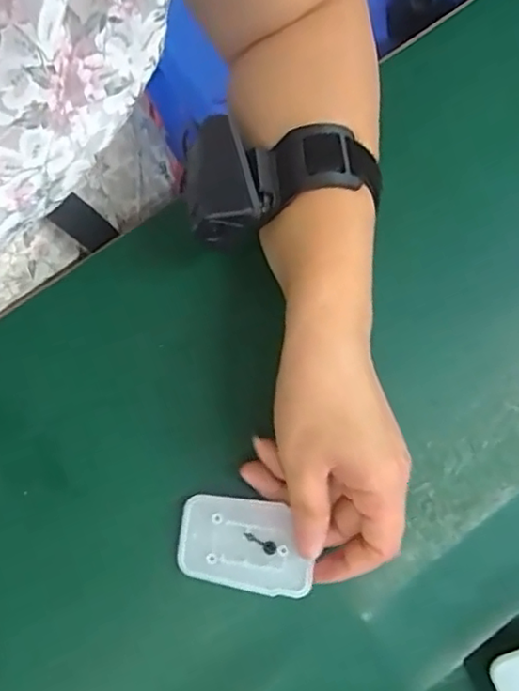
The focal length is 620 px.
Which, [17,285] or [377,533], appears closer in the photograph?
[377,533]

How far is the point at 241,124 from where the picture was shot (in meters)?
0.336

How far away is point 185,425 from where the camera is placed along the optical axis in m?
0.344

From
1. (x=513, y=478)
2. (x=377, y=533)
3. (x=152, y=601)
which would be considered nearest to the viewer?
(x=377, y=533)

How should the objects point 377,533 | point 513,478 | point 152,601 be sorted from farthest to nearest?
point 513,478, point 152,601, point 377,533

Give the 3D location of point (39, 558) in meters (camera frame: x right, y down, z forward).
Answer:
(-0.119, 0.116, 0.317)

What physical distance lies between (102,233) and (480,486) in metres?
0.266

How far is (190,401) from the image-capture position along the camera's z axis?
346 mm

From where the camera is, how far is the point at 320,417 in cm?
27.6

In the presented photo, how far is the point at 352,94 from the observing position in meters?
0.327

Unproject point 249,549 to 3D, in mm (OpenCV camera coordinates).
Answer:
(-6, 106, 314)

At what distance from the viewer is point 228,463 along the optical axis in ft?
1.095

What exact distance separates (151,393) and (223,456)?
5.6 centimetres

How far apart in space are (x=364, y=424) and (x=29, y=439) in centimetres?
18.8

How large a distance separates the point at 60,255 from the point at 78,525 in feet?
0.564

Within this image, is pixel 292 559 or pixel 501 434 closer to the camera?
pixel 292 559

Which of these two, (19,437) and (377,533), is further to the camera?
(19,437)

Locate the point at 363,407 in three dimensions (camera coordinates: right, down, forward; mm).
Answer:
(45, 28, 277)

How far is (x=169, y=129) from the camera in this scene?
1.669ft

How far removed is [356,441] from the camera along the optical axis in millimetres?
273

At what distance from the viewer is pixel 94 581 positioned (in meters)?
0.317

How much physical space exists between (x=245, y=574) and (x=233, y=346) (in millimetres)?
121

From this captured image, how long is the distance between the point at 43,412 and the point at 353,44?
0.844 feet
